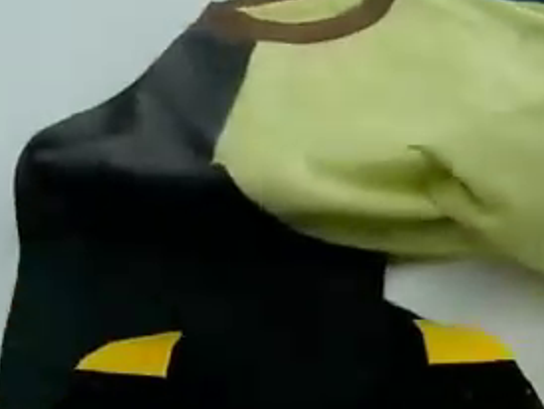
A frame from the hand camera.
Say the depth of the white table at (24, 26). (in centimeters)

25.3 centimeters.

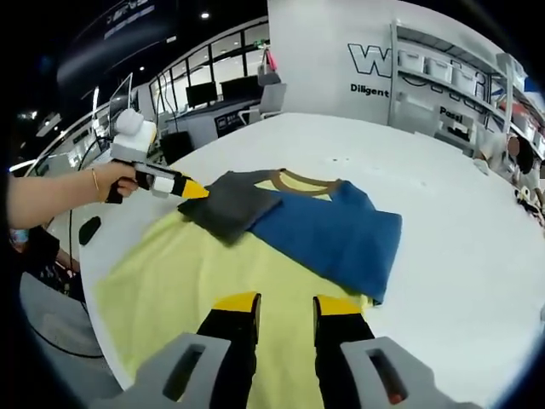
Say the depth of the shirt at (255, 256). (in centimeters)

21.5 centimeters.

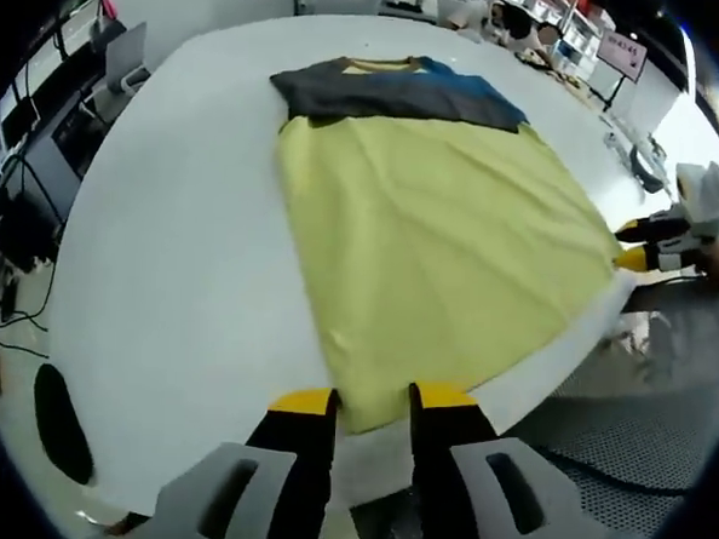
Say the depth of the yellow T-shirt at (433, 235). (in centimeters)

16.9 centimeters.

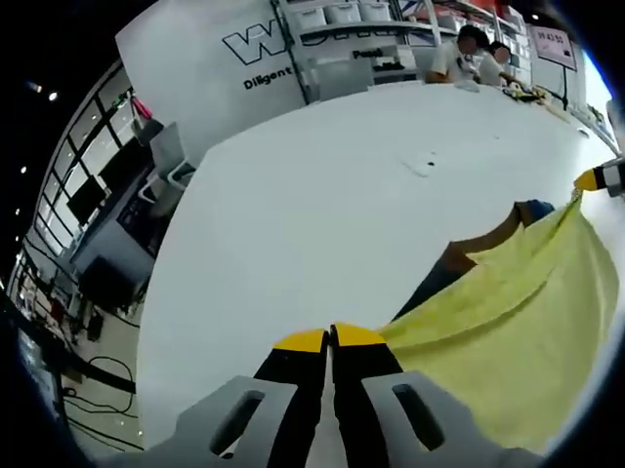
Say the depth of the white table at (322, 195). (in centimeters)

27.0 centimeters.

